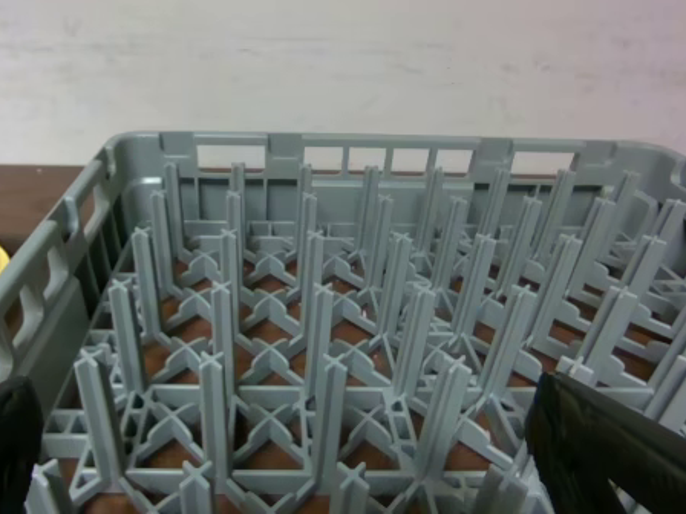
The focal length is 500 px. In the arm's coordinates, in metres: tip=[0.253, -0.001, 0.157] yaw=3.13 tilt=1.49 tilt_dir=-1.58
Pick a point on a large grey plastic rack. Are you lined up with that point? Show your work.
Large grey plastic rack: pixel (319, 315)
Where the gripper would land if lowered vertically: below the picture
Offset right in the picture ≈ 0.023 m
Offset up in the picture ≈ 0.147 m
Picture right, in the arm's axes = (cos(yaw), sin(yaw)) = (cos(3.13), sin(3.13)) = (-1.000, 0.012)
Picture up, in the arm's axes = (-sin(yaw), cos(yaw)) = (-0.012, -1.000)
Move = offset right · picture right + offset up · picture up = 0.023 · (-1.000, 0.012) + 0.147 · (-0.012, -1.000) = (-0.025, -0.147) m
Target = tip + move = (0.253, -0.001) + (-0.025, -0.147) = (0.228, -0.148) m
Length of the move = √((-0.025)² + (-0.147)²) = 0.149 m
Lined up (within 0.02 m)? 0.149 ≥ 0.02, so no
